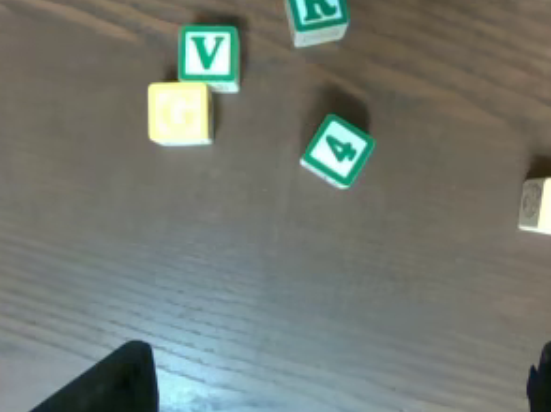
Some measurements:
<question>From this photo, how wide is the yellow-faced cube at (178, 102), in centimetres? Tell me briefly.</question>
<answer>The yellow-faced cube at (178, 102) measures 3 centimetres across.</answer>
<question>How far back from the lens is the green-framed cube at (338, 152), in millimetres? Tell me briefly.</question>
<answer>The depth of the green-framed cube at (338, 152) is 326 millimetres.</answer>
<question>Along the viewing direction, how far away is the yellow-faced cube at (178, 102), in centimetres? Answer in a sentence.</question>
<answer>From the viewpoint of this photo, the yellow-faced cube at (178, 102) is 32 centimetres away.</answer>
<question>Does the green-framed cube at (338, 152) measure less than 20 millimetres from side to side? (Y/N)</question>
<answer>N.</answer>
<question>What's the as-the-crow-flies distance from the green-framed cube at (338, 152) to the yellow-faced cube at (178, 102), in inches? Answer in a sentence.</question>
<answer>The yellow-faced cube at (178, 102) lies at a distance from the green-framed cube at (338, 152) of about 3 inches.</answer>
